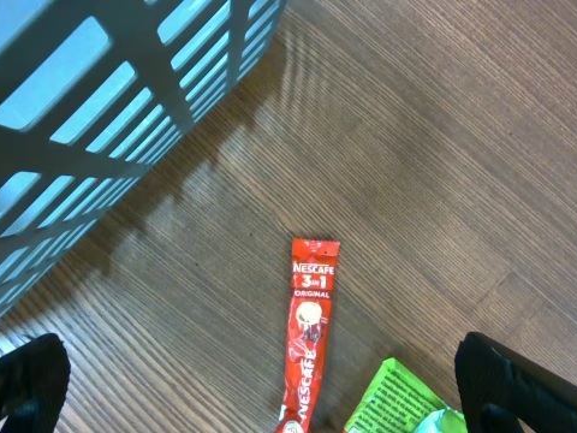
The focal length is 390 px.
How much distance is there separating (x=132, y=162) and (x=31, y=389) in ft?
0.469

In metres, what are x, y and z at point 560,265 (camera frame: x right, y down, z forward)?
(0.212, 0.038, 0.315)

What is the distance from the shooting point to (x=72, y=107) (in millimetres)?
107

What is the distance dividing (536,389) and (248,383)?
249mm

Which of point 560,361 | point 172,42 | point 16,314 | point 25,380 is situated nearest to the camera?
point 25,380

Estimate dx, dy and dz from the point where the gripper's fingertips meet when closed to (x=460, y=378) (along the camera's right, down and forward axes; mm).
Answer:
(49, 5, 2)

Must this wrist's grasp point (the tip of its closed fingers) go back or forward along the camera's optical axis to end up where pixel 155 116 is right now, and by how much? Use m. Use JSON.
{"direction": "forward", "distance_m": 0.075}

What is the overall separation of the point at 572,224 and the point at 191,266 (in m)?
0.296

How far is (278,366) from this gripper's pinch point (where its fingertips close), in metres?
0.212

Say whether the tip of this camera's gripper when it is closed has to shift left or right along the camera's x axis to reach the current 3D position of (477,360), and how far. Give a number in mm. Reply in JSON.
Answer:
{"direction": "right", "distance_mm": 49}

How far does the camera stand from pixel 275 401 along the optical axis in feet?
0.958

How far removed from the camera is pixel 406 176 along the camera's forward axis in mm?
301

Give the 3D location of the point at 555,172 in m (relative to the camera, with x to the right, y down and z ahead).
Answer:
(0.207, -0.034, 0.314)

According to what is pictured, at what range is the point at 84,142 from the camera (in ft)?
0.433

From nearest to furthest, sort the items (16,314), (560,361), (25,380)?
1. (25,380)
2. (16,314)
3. (560,361)

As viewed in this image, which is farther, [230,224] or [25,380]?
[230,224]

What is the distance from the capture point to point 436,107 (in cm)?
30.4

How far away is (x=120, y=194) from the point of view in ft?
0.791

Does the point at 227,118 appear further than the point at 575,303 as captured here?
No

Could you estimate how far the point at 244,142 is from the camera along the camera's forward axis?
0.288 m

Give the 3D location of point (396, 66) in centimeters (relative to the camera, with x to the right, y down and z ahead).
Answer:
(8.1, -11.3, 30.0)

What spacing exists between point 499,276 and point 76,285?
32.0cm

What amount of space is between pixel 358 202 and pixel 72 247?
0.213 m

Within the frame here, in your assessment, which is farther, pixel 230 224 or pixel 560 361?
pixel 560 361

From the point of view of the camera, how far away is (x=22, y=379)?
0.246 ft

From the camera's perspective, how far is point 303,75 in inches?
11.51

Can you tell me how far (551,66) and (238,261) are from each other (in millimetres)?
284
